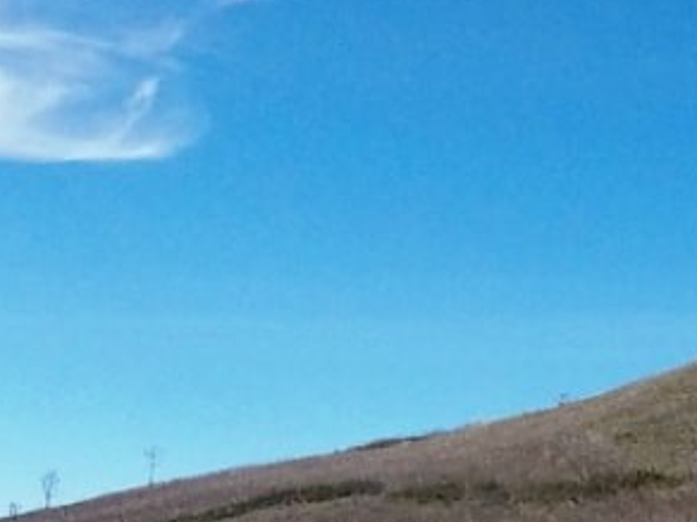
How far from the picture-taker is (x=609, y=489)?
241ft

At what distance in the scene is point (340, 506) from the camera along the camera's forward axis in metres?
78.3

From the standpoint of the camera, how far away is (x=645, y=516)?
65.9 metres

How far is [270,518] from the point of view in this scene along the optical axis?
78.4 meters
